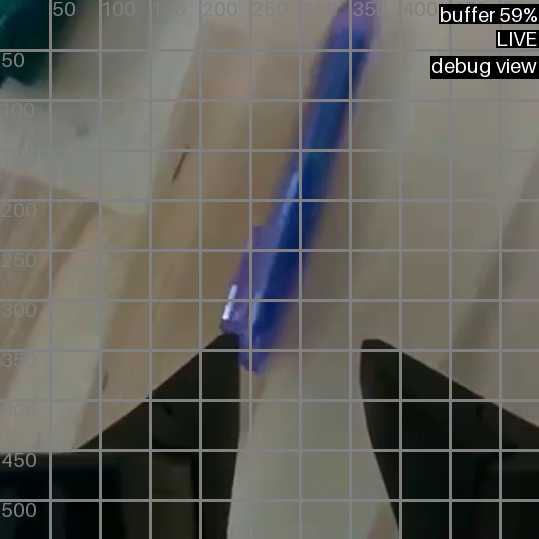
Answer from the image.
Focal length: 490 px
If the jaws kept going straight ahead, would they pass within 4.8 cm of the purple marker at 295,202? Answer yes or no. yes
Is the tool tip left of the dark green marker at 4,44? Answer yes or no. no
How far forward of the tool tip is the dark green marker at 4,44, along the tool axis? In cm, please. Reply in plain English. In the gripper's forward direction, the gap from the tips to the dark green marker at 4,44 measures 0.9 cm.
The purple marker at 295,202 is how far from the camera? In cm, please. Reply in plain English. The distance from the camera to the purple marker at 295,202 is 11.3 cm.
